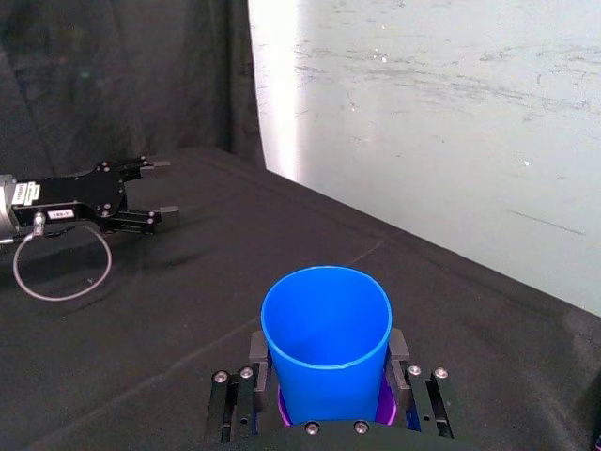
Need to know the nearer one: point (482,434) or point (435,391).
point (435,391)
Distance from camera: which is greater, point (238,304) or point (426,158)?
point (426,158)
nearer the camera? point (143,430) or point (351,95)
point (143,430)
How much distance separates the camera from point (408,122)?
roughly 747 millimeters
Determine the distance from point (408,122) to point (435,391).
roughly 682 millimeters
